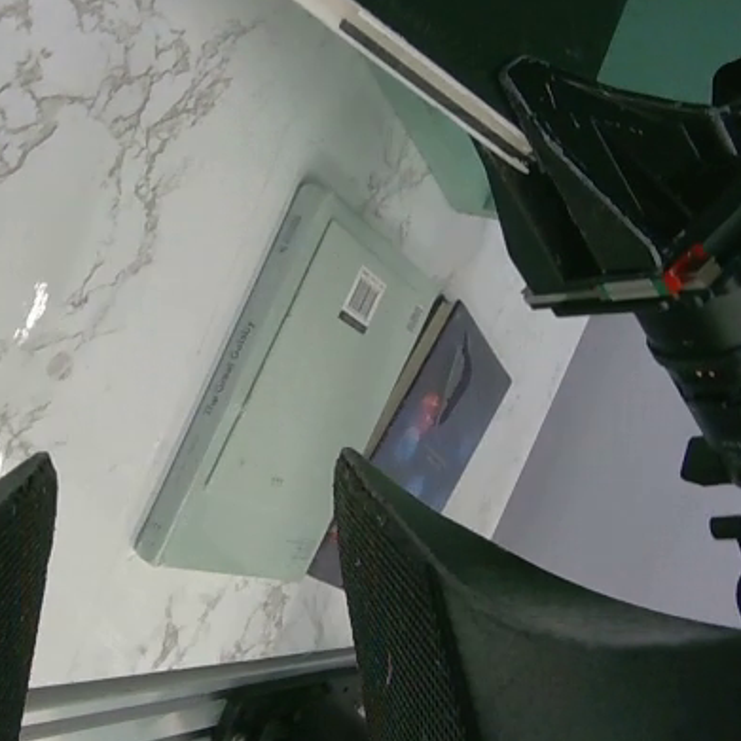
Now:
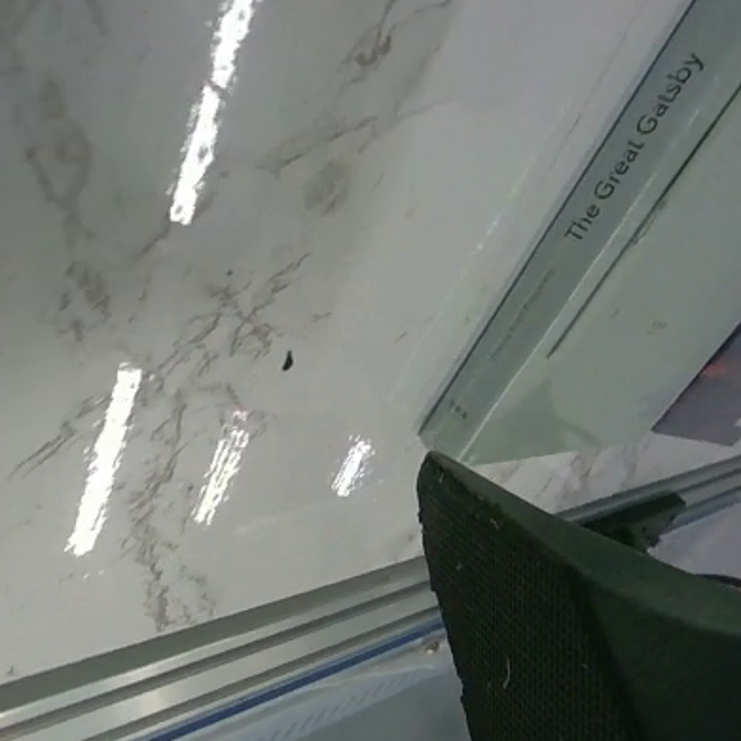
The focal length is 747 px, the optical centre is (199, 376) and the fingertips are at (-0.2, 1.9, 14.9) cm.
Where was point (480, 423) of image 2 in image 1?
[167, 532]
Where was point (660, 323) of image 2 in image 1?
[278, 479]
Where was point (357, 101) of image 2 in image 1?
[72, 323]
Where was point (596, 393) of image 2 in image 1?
[248, 525]
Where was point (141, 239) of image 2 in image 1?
out of view
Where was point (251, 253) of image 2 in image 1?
[18, 395]
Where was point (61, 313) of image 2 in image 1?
out of view
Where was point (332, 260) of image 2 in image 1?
[65, 409]
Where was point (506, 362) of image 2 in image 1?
[180, 491]
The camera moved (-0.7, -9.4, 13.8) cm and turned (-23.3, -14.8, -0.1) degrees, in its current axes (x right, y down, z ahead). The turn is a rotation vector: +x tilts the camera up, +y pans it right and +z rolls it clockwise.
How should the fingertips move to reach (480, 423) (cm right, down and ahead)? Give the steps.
Same point in image 1: (167, 532)
Lens distortion: small
Without the rotation = (167, 532) rotated by (23.3, 14.8, 0.1) degrees = (365, 222)
Disparity in y = 222 - 423 = -201 px
Pixels from centre = 222 - 376 = -154 px
Depth = (focal length * move down - pixels from centre * move ahead) / disparity = (747 * (-9.4) - (-154) * 13.8) / (-201) = (-7021.8 - (-2125.2)) / (-201) = -4896.6 / (-201) = 24.4 cm
Right of the camera = (x - centre x) * depth / focal length = (480 - 199) * 24.4 / 747 = 9.2 cm
Down from the camera = (y - centre y) * depth / focal length = (423 - 376) * 24.4 / 747 = 1.5 cm
Offset = (right, down, depth) - fingertips = (9.2, 1.5, 24.4) - (-0.2, 1.9, 14.9) = (9.4, -0.4, 9.5) cm
Between the fingers? no
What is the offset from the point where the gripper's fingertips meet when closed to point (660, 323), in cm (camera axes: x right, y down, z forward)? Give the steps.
Same point in image 1: (278, 479)
Lens distortion: small
Without the rotation = (278, 479) rotated by (23.3, 14.8, 0.1) degrees = (492, 165)
Disparity in x = 492 - 660 = -168 px
Pixels from centre = 492 - 199 = 293 px
Depth = (focal length * move right - pixels from centre * move ahead) / disparity = (747 * (-0.7) - 293 * 13.8) / (-168) = (-522.9 - 4043.4) / (-168) = -4566.3 / (-168) = 27.2 cm
Right of the camera ≈ 17.1 cm
Down from the camera ≈ -2.0 cm
Offset = (right, down, depth) - fingertips = (17.1, -2.0, 27.2) - (-0.2, 1.9, 14.9) = (17.3, -3.9, 12.3) cm
Between the fingers? no
